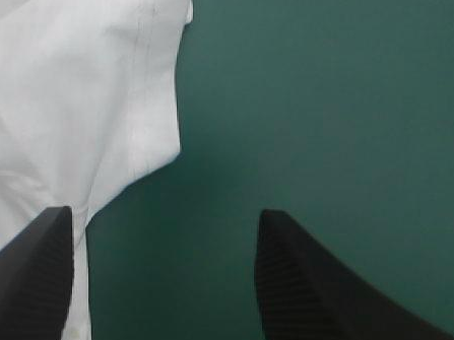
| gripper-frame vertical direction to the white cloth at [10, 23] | Up. |
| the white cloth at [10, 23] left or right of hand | Left. |
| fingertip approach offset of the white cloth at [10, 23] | 12.9 centimeters. |
